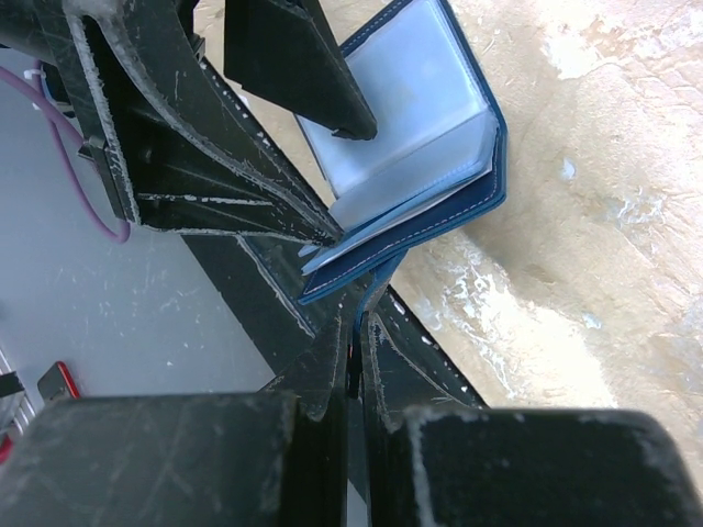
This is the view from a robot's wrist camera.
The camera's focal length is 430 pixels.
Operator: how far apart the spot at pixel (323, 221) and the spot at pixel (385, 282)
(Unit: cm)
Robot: 4 centimeters
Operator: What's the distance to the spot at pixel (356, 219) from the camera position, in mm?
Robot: 190 millimeters
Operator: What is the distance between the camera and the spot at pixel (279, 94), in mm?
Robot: 202 millimeters
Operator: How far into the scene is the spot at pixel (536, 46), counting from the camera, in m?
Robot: 0.19 meters
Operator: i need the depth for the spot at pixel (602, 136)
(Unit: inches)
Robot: 7 inches
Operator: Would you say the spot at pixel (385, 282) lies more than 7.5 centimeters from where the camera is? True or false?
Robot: true
